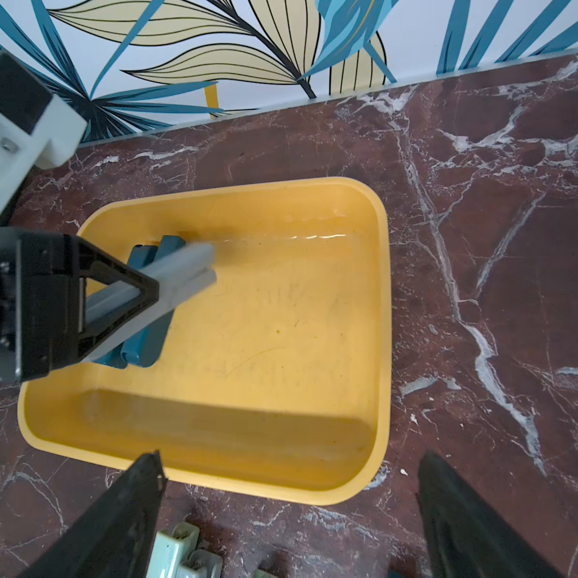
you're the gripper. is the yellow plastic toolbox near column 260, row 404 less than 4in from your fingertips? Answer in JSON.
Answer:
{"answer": false}
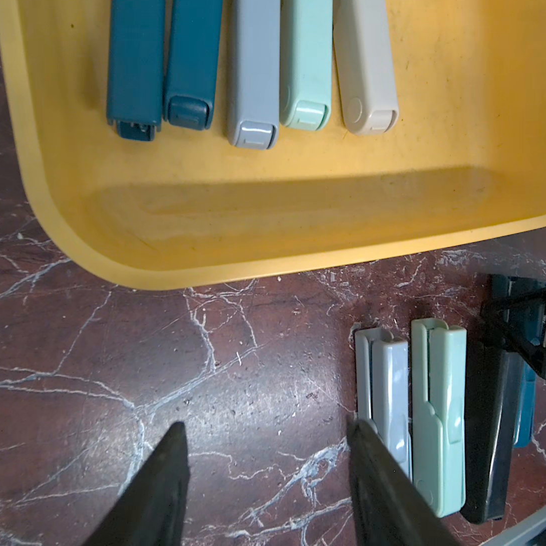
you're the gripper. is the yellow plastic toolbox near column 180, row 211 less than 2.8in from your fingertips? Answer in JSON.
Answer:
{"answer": false}
